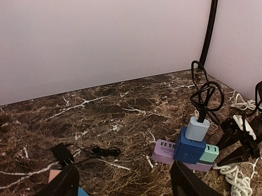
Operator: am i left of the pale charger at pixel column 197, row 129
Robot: yep
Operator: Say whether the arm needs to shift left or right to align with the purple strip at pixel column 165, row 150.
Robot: right
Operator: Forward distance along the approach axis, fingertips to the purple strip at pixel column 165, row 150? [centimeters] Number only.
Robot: 19.0
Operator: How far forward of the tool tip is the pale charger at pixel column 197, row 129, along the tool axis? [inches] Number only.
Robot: 6.1
